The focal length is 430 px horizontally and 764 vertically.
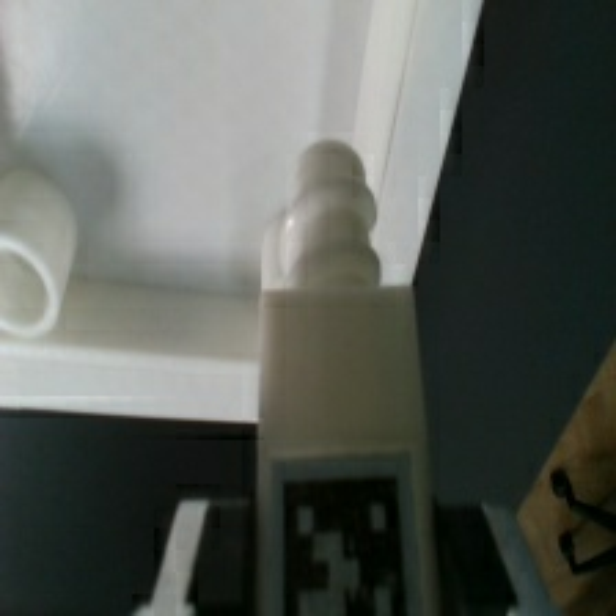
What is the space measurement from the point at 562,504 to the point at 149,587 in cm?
218.2

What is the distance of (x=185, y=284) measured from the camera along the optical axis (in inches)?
8.31

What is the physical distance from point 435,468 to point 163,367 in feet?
0.619

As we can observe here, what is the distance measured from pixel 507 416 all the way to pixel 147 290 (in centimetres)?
22.1

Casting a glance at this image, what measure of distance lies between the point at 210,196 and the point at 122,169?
0.119ft

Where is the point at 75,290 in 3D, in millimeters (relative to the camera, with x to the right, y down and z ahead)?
(-109, -3, 201)

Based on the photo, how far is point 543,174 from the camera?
0.202 meters

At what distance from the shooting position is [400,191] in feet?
0.541

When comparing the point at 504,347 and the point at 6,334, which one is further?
the point at 504,347

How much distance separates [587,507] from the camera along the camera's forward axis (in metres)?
2.004

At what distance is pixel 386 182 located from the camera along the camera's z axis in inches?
6.40

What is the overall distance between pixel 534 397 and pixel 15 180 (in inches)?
11.16

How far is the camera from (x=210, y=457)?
10.88 inches

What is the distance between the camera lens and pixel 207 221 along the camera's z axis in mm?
197

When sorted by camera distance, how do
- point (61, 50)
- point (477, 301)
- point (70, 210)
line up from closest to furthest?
point (61, 50)
point (70, 210)
point (477, 301)

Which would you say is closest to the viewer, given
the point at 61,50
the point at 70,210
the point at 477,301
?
the point at 61,50

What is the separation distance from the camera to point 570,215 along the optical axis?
0.214 meters

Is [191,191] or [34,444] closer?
[191,191]

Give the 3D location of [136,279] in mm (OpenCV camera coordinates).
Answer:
(-84, -6, 207)

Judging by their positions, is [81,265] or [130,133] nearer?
[130,133]

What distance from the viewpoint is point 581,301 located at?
24.0cm

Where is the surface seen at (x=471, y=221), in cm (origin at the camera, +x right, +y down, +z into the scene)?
(7.7, -2.2, 21.1)
